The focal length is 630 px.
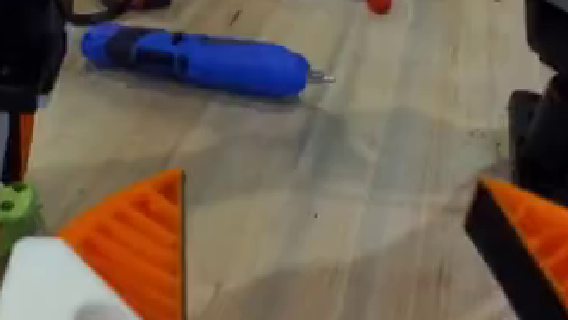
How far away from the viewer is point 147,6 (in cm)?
67.9

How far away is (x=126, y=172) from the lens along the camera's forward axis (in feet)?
1.474

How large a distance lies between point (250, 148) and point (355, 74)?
166mm

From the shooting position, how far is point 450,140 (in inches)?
21.21

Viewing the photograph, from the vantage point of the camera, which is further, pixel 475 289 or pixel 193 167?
pixel 193 167

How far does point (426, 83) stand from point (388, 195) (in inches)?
7.17

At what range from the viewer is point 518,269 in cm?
18.4

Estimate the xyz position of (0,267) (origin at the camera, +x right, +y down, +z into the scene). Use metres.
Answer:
(-0.172, 0.066, 0.359)

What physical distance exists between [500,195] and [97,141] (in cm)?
35.3

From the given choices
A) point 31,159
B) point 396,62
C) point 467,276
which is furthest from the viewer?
point 396,62

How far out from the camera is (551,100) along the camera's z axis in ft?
1.531

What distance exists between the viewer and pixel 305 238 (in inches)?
16.56

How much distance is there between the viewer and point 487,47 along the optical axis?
0.692 metres

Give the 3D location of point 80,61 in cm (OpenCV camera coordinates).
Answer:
(-19.3, -9.4, 57.3)

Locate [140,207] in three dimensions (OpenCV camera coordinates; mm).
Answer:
(-40, 13, 171)

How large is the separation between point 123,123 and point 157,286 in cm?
37.1

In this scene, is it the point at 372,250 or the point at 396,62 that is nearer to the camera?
the point at 372,250

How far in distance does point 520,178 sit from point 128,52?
0.329 meters

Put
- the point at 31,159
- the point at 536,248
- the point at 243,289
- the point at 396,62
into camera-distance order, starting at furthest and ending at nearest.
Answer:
the point at 396,62
the point at 31,159
the point at 243,289
the point at 536,248

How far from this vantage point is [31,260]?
139mm

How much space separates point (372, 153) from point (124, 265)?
1.226 feet

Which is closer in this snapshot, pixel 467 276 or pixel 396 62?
pixel 467 276

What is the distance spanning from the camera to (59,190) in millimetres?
423
